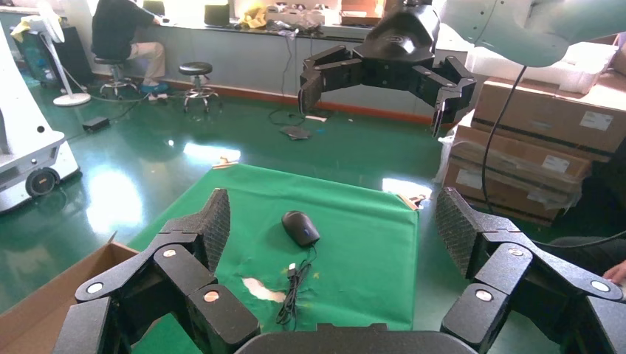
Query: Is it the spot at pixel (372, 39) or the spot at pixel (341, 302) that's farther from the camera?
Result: the spot at pixel (341, 302)
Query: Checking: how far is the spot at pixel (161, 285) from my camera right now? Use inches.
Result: 3.9in
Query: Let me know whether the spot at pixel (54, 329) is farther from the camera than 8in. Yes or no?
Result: yes
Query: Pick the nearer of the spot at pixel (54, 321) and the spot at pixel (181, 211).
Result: the spot at pixel (54, 321)
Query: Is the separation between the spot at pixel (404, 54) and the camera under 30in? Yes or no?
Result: yes
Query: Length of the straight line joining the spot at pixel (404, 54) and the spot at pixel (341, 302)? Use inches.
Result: 16.0in
